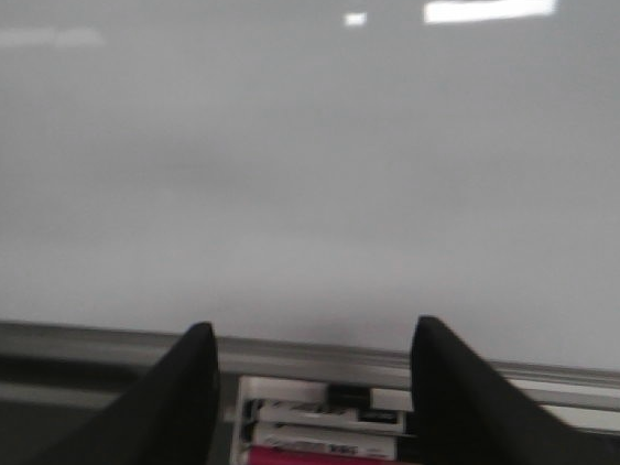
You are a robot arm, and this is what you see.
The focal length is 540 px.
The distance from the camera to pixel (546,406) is 24.2 cm.
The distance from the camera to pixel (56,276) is 26.4 cm.
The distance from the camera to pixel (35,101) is 22.4 cm.
